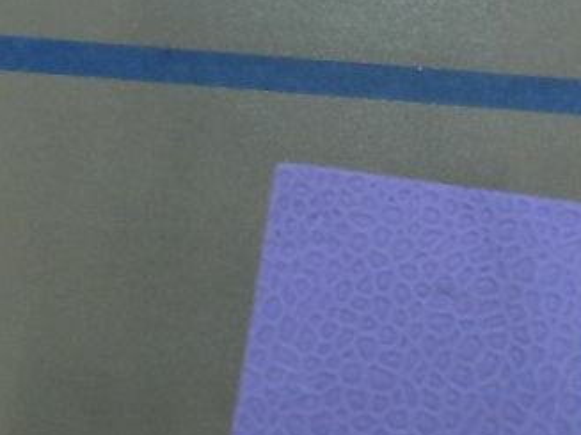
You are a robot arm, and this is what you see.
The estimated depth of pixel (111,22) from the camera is 22.6 centimeters.
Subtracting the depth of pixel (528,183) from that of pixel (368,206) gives -6.2 centimeters.
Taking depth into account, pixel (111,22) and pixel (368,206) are 11.1 centimeters apart.
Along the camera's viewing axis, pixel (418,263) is 14.5 centimeters out.
